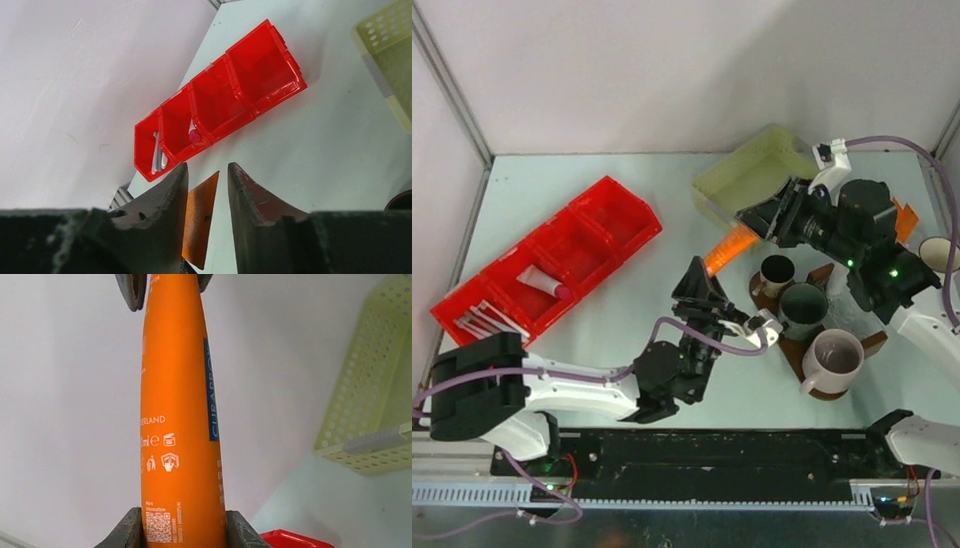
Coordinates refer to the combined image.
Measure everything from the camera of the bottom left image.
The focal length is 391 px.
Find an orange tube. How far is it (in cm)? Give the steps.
Pixel: (179, 432)
Edge pixels: (140, 445), (219, 442)
Apparent size = √((219 − 140)² + (445 − 442)²) = 79 px
Real size ≈ 2.5 cm
Distance = focal length × real size ÷ apparent size = 391 × 2.5 ÷ 79 = 12.4 cm
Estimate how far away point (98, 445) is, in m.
0.723
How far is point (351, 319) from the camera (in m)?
0.612
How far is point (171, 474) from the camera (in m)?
0.117
